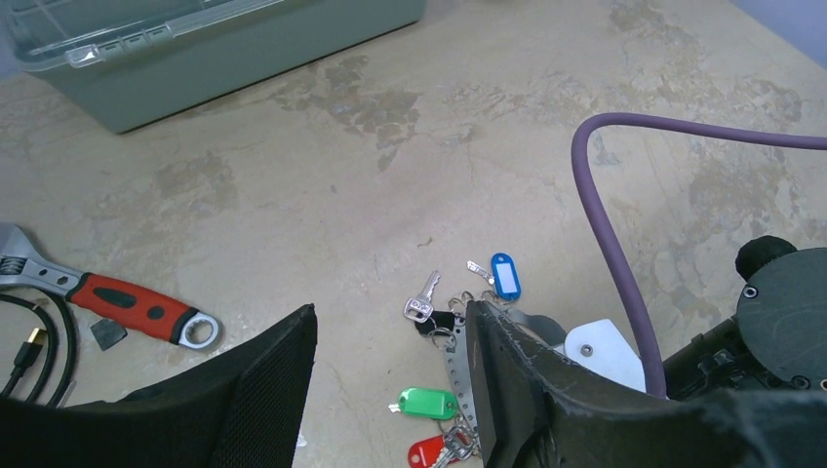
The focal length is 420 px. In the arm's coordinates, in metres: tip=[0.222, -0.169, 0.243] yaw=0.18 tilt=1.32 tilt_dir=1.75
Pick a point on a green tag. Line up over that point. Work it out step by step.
Green tag: at (432, 404)
Where the gripper would land: (400, 392)
Error right in the image ~ 0.026 m
Error up in the image ~ -0.010 m
Image right, in the arm's axes = (cos(yaw), sin(yaw)) = (cos(0.18), sin(0.18)) = (0.984, 0.179)
Image up, in the arm's axes = (-sin(yaw), cos(yaw)) = (-0.179, 0.984)
Move = error right * image right + error up * image up = 0.026 * (0.984, 0.179) + (-0.010) * (-0.179, 0.984) = (0.027, -0.005) m
Target = tip + move = (0.222, -0.169) + (0.027, -0.005) = (0.249, -0.174) m
Distance to move = sqrt(0.027**2 + (-0.005)**2) = 0.027 m
Lined up before moving (within 0.02 m)? 0.027 >= 0.02, so no
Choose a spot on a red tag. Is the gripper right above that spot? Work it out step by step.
Red tag: at (429, 448)
Where the gripper would land: (400, 392)
Error right in the image ~ 0.024 m
Error up in the image ~ -0.043 m
Image right, in the arm's axes = (cos(yaw), sin(yaw)) = (cos(0.18), sin(0.18)) = (0.984, 0.179)
Image up, in the arm's axes = (-sin(yaw), cos(yaw)) = (-0.179, 0.984)
Move = error right * image right + error up * image up = 0.024 * (0.984, 0.179) + (-0.043) * (-0.179, 0.984) = (0.031, -0.038) m
Target = tip + move = (0.222, -0.169) + (0.031, -0.038) = (0.253, -0.207) m
Distance to move = sqrt(0.031**2 + (-0.038)**2) = 0.049 m
Lined up (within 0.02 m)? 0.049 >= 0.02, so no
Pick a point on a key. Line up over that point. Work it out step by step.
Key: at (417, 307)
Where the gripper would land: (400, 392)
Error right in the image ~ 0.014 m
Error up in the image ~ 0.074 m
Image right, in the arm's axes = (cos(yaw), sin(yaw)) = (cos(0.18), sin(0.18)) = (0.984, 0.179)
Image up, in the arm's axes = (-sin(yaw), cos(yaw)) = (-0.179, 0.984)
Move = error right * image right + error up * image up = 0.014 * (0.984, 0.179) + 0.074 * (-0.179, 0.984) = (0.001, 0.075) m
Target = tip + move = (0.222, -0.169) + (0.001, 0.075) = (0.223, -0.094) m
Distance to move = sqrt(0.001**2 + 0.075**2) = 0.075 m
Lined up before moving (within 0.02 m)? 0.075 >= 0.02, so no
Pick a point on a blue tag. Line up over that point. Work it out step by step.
Blue tag: at (506, 282)
Where the gripper would land: (400, 392)
Error right in the image ~ 0.096 m
Error up in the image ~ 0.096 m
Image right, in the arm's axes = (cos(yaw), sin(yaw)) = (cos(0.18), sin(0.18)) = (0.984, 0.179)
Image up, in the arm's axes = (-sin(yaw), cos(yaw)) = (-0.179, 0.984)
Move = error right * image right + error up * image up = 0.096 * (0.984, 0.179) + 0.096 * (-0.179, 0.984) = (0.077, 0.112) m
Target = tip + move = (0.222, -0.169) + (0.077, 0.112) = (0.299, -0.057) m
Distance to move = sqrt(0.077**2 + 0.112**2) = 0.136 m
Lined up before moving (within 0.02 m)? 0.136 >= 0.02, so no
